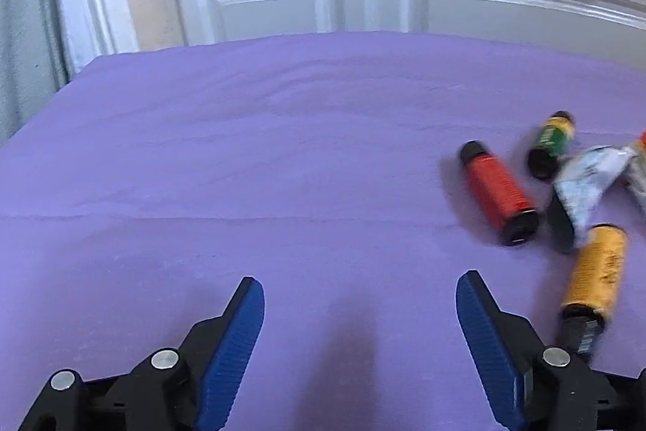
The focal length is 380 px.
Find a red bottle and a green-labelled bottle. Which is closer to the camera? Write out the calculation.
Red bottle: at (499, 193), depth ≈ 18.5 cm
Green-labelled bottle: at (551, 143), depth ≈ 21.4 cm
Comparison: 18.5 < 21.4
Closer to the camera: red bottle
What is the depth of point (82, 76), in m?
0.387
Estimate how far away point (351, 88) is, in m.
0.316
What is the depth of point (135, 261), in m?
0.178
